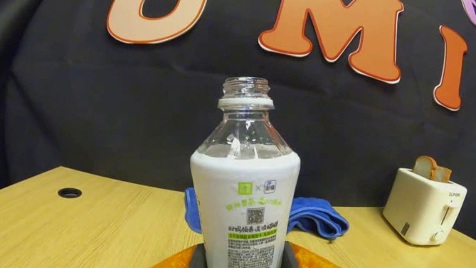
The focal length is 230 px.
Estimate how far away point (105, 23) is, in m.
0.428
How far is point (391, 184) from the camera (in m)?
0.543
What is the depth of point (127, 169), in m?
0.509
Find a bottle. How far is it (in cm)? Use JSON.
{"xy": [243, 160], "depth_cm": 9.4}
